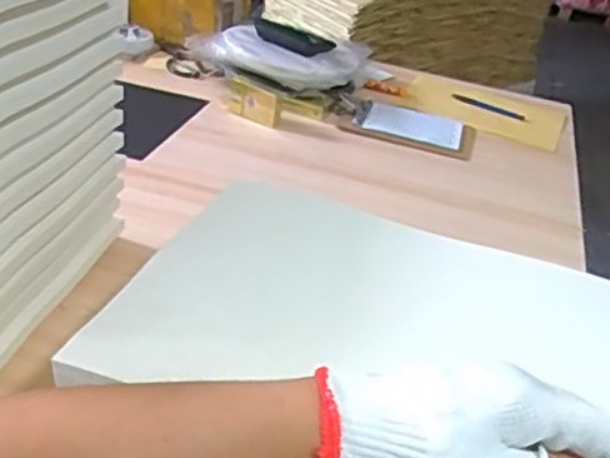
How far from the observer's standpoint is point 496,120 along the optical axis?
1.243 meters

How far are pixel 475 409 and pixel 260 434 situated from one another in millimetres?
102

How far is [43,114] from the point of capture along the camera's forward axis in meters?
0.576

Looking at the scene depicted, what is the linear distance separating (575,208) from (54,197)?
703 mm

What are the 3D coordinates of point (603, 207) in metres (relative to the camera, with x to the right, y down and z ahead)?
(1.053, -0.077, 2.514)

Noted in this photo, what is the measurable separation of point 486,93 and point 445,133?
237 millimetres

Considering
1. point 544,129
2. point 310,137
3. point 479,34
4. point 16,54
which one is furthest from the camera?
point 479,34

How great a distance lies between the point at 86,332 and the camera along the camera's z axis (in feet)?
1.406

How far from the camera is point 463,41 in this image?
2.534m

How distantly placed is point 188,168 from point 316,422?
0.685 metres

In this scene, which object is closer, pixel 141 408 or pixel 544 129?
pixel 141 408

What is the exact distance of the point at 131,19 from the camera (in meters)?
1.329

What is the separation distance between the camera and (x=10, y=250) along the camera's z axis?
0.567 metres

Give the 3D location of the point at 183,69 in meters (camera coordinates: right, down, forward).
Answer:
(-0.220, -0.287, 1.261)

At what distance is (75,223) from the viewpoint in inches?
26.38

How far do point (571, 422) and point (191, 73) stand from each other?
104.6 centimetres

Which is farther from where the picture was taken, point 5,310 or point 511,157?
point 511,157

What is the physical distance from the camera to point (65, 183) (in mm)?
636

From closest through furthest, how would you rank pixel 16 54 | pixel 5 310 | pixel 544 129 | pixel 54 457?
1. pixel 54 457
2. pixel 16 54
3. pixel 5 310
4. pixel 544 129

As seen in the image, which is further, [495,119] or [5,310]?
[495,119]

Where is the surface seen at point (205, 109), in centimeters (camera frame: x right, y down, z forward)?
(-15.9, -19.1, 112.0)

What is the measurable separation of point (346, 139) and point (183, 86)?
31.2 centimetres

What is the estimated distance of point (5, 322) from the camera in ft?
1.899
